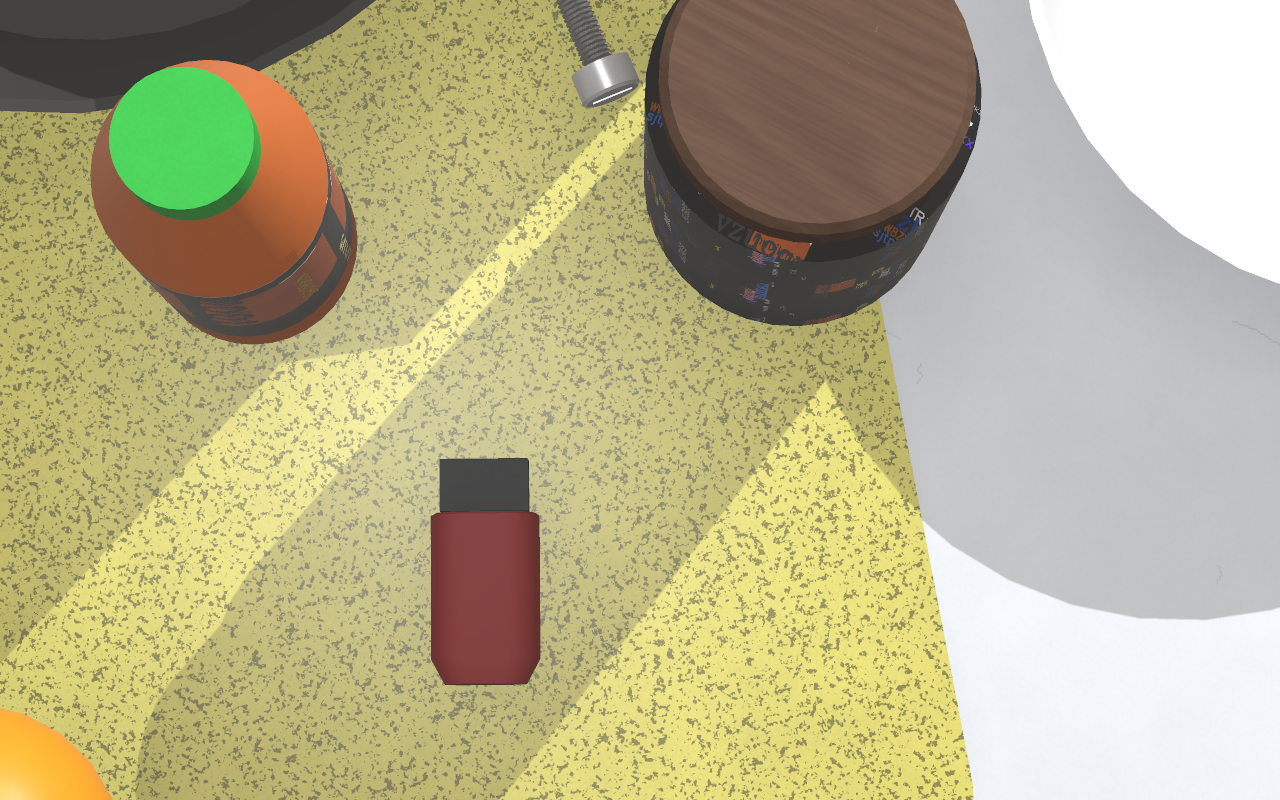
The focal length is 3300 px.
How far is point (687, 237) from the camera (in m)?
0.743
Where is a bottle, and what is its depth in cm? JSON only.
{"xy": [225, 201], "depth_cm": 68.6}
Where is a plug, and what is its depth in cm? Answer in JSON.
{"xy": [485, 574], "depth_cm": 78.5}
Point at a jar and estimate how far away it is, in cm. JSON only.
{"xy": [805, 147], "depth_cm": 68.8}
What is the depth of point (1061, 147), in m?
0.814
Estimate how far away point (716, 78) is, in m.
0.690
